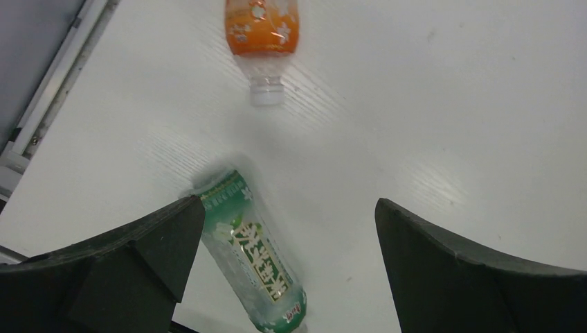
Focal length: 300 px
Operator: What advance is still needed to bring the fingertips level with the metal rail at column 48, row 90? (Unit: inches) Round it. Just the number.
Robot: 7
Operator: Is the metal rail at column 48, row 90 located at the right of the gripper, in this picture? (yes/no)
Robot: No.
